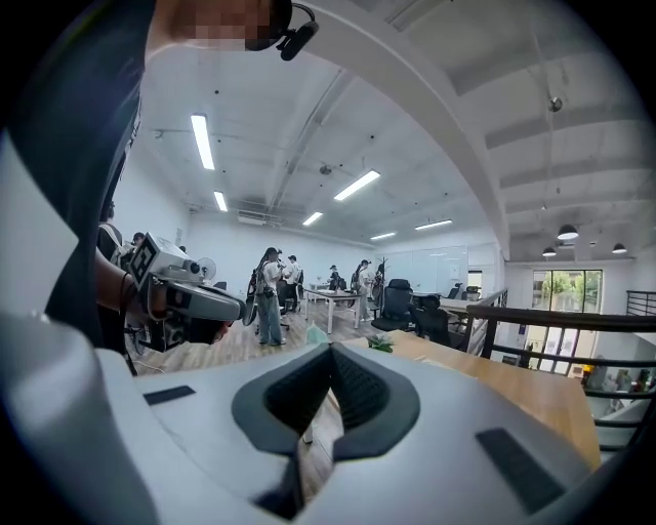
[request] what depth is the spot at pixel 322,236 at
Roughly is fine. Write numbers in words.
[reply] five hundred ninety-four centimetres
[request] The spot at pixel 346,134 and the spot at pixel 406,235: which is further from the camera?
[reply] the spot at pixel 406,235
[request] Give me the range from the camera to the spot at pixel 280,138. Roughly is fine. Write numbers in words.
[reply] two hundred twenty-six centimetres
[request] For the spot at pixel 373,228 and the spot at pixel 222,305, whose distance to the camera is larger?
[reply] the spot at pixel 373,228
